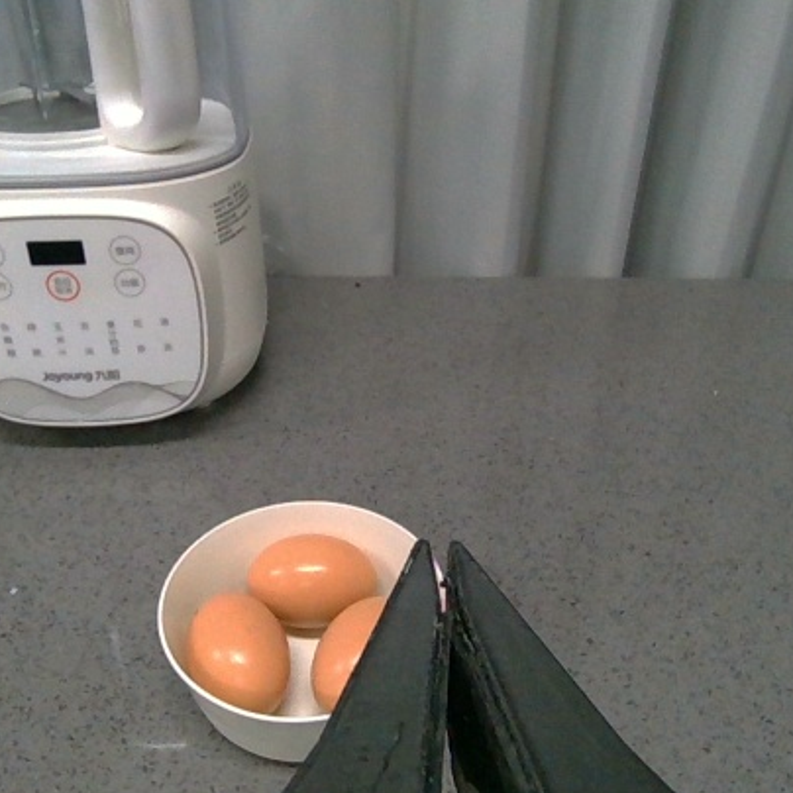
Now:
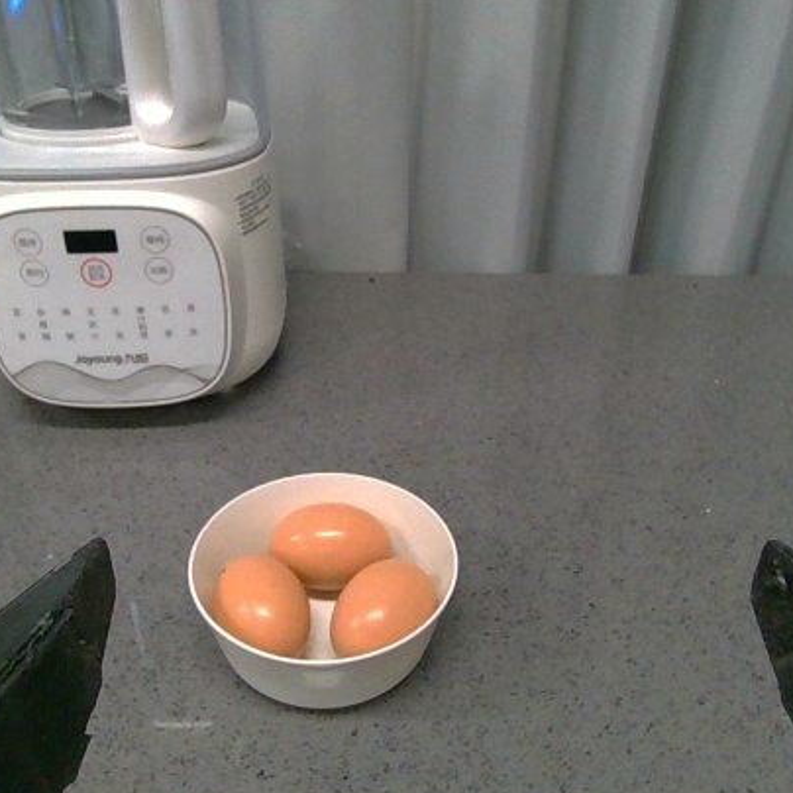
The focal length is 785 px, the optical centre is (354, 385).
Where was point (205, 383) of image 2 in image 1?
[181, 400]
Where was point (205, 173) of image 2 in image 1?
[178, 180]
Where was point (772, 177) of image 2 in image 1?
[769, 177]
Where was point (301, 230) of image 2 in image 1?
[283, 233]
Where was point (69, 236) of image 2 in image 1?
[33, 247]
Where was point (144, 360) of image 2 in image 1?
[116, 376]
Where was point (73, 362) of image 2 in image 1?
[40, 379]
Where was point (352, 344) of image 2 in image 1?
[336, 354]
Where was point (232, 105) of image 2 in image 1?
[207, 104]
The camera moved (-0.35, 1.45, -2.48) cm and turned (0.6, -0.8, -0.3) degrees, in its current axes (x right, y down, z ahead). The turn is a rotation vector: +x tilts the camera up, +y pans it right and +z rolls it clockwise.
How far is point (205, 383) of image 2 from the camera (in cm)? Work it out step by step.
Match in image 1: (181, 400)
Lens distortion: small
Without the rotation = (181, 400) rotated by (-0.6, 0.8, 0.3) degrees = (192, 407)
Disparity in y = 407 - 383 = 24 px
Pixels from centre = 407 - 385 = 22 px
Depth = (focal length * move down - pixels from centre * move ahead) / disparity = (785 * 1.45 - 22 * (-2.48)) / 24 = (1138.25 - (-54.56)) / 24 = 1192.81 / 24 = 49.7 cm
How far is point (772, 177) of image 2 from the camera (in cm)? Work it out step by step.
Match in image 1: (769, 177)
Lens distortion: small
Without the rotation = (769, 177) rotated by (-0.6, 0.8, 0.3) degrees = (783, 186)
Disparity in x = 783 - 772 = 11 px
Pixels from centre = 783 - 354 = 429 px
Depth = (focal length * move right - pixels from centre * move ahead) / disparity = (785 * (-0.35) - 429 * (-2.48)) / 11 = (-274.75 - (-1063.92)) / 11 = 789.17 / 11 = 71.7 cm
